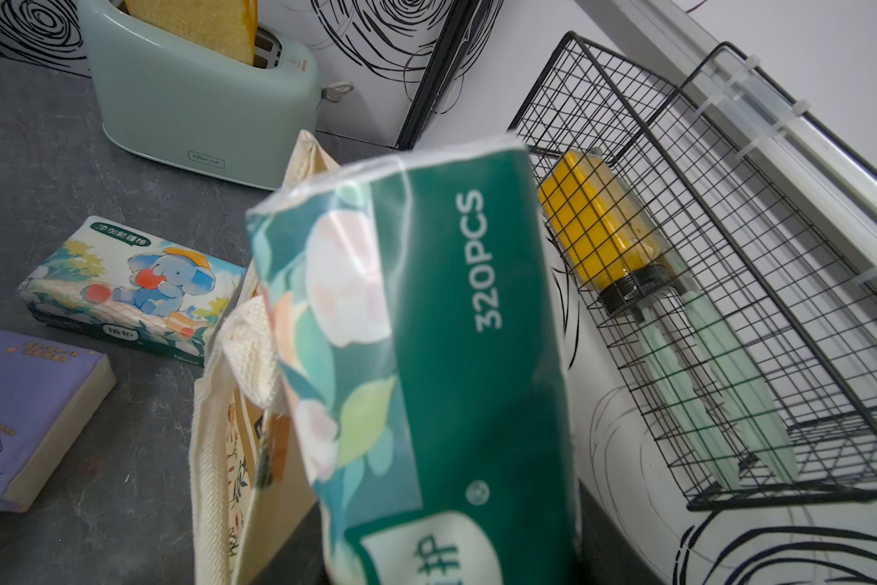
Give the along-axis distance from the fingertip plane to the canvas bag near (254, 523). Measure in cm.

0.6 cm

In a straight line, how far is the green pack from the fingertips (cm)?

6.8 cm

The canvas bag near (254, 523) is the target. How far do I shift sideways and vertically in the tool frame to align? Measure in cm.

Left 7.0 cm and down 3.4 cm

